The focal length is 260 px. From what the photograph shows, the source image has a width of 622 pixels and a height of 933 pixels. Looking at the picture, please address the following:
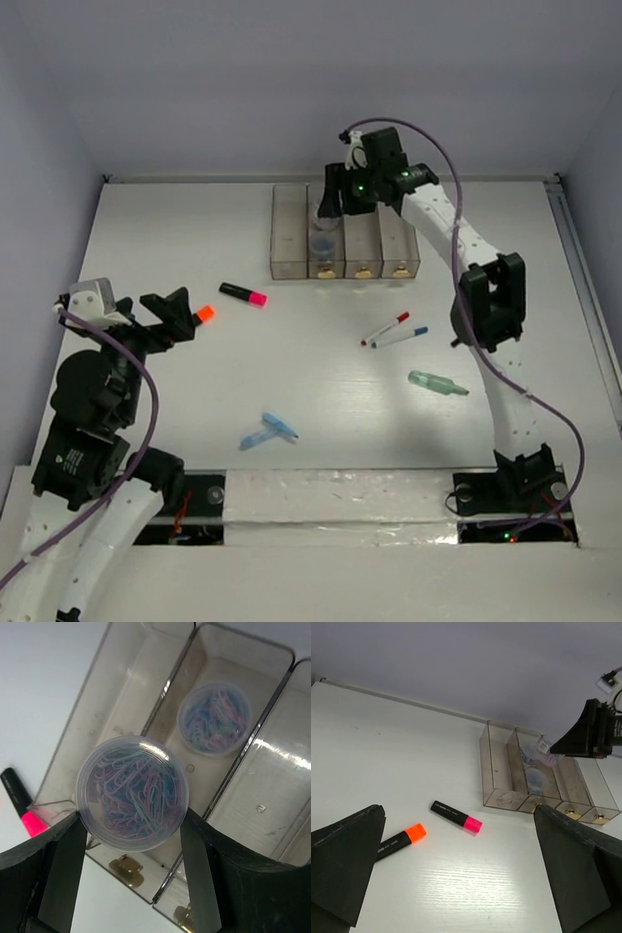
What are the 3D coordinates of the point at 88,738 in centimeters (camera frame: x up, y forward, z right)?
(4.7, 30.9, -8.2)

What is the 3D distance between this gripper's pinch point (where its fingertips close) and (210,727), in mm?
143

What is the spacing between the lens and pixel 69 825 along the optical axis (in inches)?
4.32

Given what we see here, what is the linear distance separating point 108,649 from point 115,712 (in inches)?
2.93

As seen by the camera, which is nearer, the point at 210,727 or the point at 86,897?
the point at 210,727

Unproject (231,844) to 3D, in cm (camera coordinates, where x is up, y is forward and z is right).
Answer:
(-2.4, 9.0, 2.6)

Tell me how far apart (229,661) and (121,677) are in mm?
117

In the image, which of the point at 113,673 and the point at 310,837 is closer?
the point at 310,837

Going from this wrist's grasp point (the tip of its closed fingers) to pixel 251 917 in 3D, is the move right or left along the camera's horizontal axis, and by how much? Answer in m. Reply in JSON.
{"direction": "right", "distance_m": 0.034}

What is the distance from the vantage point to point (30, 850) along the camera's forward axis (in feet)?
0.272

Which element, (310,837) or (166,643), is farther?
(166,643)

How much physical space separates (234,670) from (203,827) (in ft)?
0.641

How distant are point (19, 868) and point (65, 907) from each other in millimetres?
43

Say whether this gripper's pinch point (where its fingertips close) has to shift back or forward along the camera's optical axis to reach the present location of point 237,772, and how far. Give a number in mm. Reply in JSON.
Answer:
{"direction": "forward", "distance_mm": 102}

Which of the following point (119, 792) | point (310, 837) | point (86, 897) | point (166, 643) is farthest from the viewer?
point (86, 897)

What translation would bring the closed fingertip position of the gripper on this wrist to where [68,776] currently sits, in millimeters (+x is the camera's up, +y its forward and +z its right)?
(22, 172, -98)

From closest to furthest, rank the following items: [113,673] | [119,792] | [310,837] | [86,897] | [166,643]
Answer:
[119,792]
[310,837]
[166,643]
[113,673]
[86,897]

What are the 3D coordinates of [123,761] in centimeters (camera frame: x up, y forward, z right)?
(0.9, 14.0, -1.8)

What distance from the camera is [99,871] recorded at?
31.0 cm

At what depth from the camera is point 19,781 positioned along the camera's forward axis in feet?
1.118

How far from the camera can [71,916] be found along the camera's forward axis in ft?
0.355

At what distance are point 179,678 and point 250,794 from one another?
13.7 cm

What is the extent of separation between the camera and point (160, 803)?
0.139 metres

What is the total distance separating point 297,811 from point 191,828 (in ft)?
0.546

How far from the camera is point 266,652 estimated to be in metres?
0.238

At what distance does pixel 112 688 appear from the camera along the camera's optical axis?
295 mm

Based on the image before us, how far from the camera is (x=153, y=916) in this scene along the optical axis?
11.32 inches
